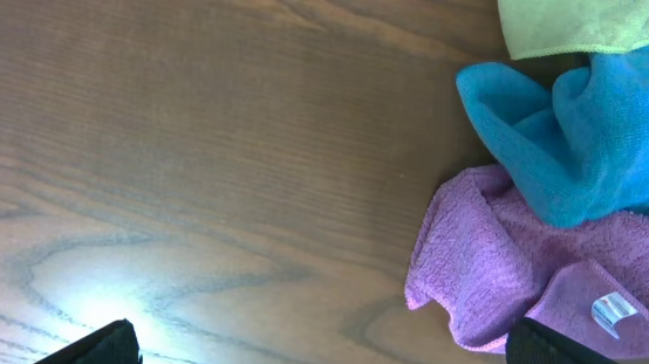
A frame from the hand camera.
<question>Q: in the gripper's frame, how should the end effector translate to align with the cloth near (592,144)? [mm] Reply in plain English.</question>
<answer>Roughly 169 mm to the right and 11 mm up.</answer>
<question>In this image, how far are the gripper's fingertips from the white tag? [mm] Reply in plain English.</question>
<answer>288 mm from the fingertips.</answer>
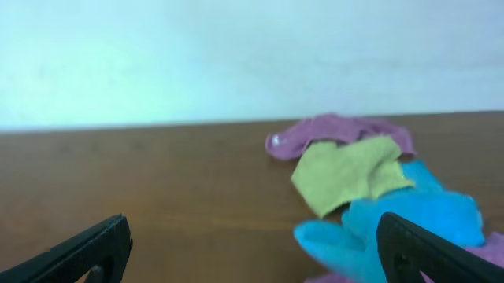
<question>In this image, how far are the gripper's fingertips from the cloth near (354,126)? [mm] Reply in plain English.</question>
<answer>448 mm from the fingertips.</answer>
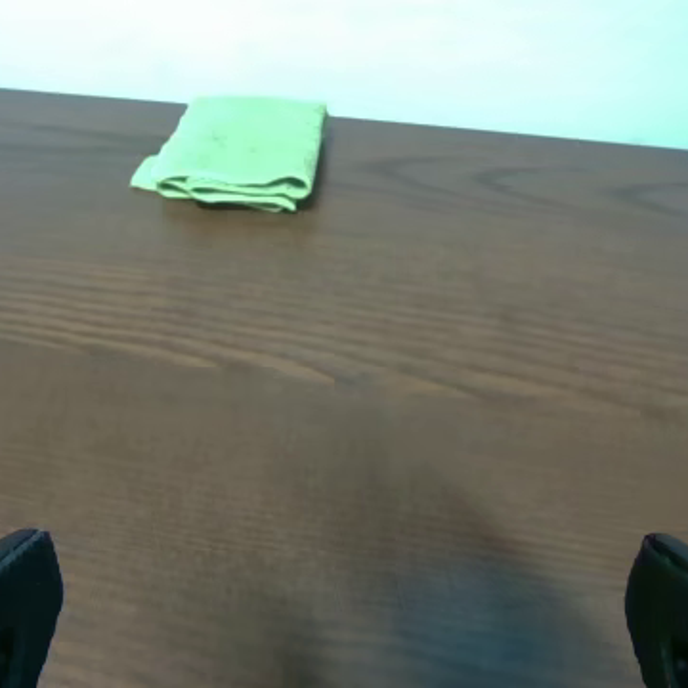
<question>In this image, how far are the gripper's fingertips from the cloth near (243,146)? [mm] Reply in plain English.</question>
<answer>425 mm from the fingertips.</answer>
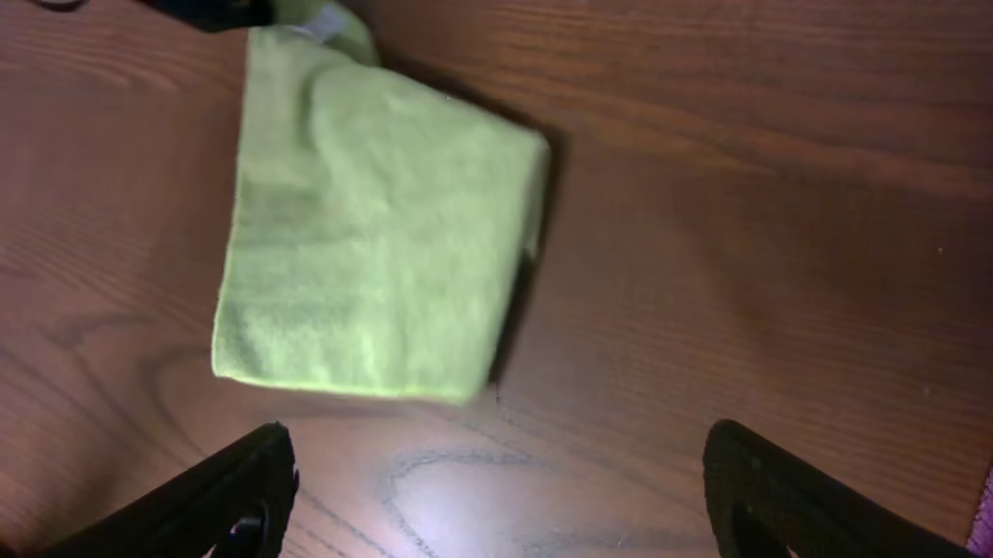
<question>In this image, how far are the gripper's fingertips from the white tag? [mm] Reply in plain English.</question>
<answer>349 mm from the fingertips.</answer>
